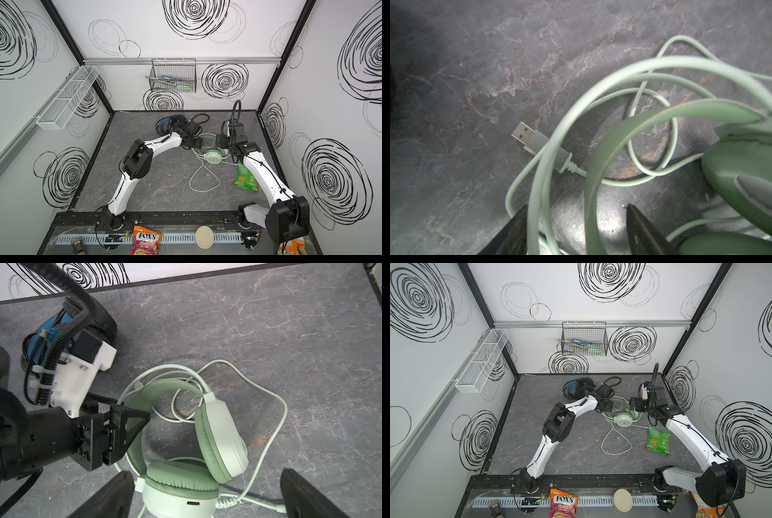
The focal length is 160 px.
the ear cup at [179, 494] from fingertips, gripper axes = Left 3.0 cm / down 9.4 cm / forward 4.8 cm.
